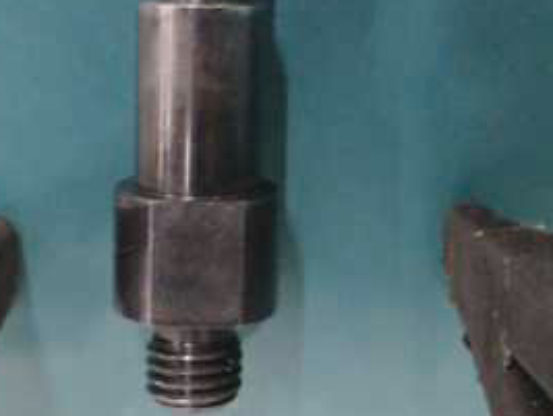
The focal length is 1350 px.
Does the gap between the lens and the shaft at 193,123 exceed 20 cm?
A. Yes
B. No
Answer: B
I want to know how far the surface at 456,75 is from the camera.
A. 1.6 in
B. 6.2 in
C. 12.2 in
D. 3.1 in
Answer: B
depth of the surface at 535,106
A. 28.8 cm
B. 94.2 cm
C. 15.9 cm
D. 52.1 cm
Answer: C
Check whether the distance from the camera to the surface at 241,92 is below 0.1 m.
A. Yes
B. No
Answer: B
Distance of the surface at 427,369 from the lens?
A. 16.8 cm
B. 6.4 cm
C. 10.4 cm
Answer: A
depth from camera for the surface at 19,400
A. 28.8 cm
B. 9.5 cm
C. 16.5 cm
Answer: C
